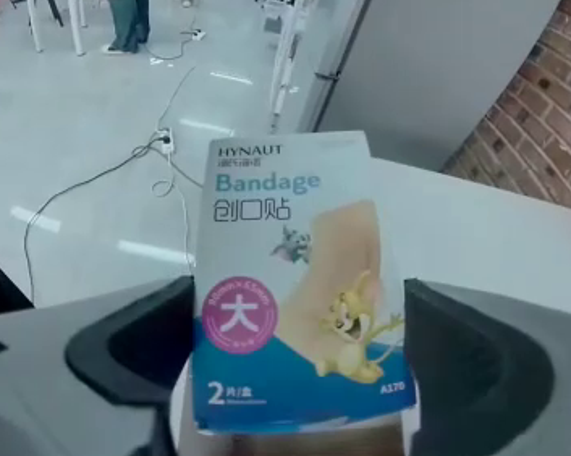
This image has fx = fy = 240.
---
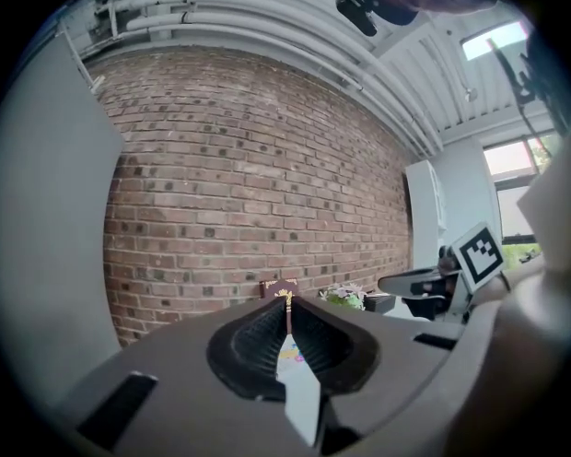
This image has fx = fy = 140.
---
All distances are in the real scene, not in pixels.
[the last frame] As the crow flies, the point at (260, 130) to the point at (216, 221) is 19.6 inches.
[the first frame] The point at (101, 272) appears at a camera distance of 31.4 inches.
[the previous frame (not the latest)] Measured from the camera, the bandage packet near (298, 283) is 3.6 inches away.
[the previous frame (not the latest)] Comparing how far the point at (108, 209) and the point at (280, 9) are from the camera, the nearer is the point at (108, 209).
